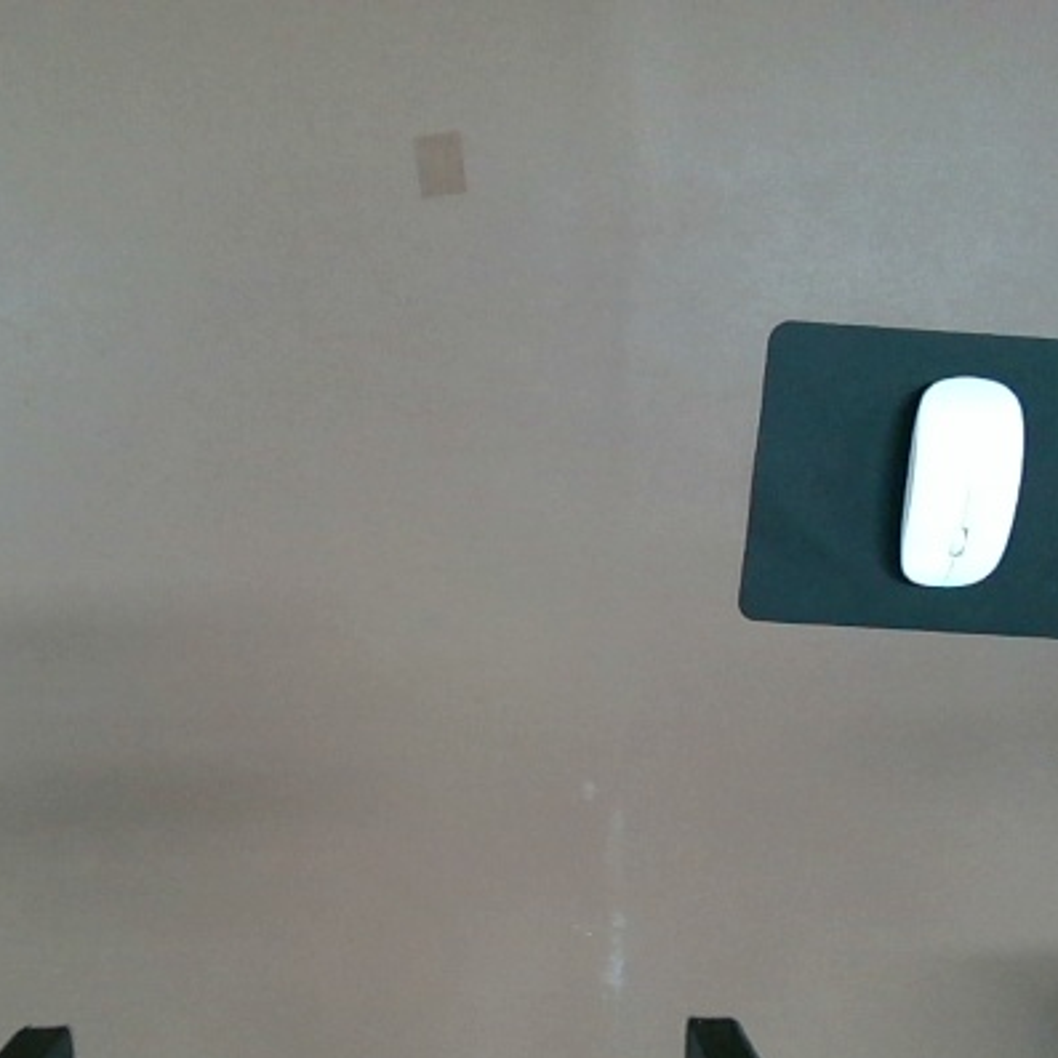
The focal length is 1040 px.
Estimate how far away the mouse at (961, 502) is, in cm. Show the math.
Actual size: about 11.2 cm
Endpoints: (952, 588), (975, 376)
Size in the image = sqrt((975 - 952)^2 + (588 - 376)^2) = 213 px
Depth = focal length * actual size / size in the image = 1040 * 11.2 / 213 = 54.7 cm
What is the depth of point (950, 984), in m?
0.634
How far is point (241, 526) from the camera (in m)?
0.569
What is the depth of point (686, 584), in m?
0.578
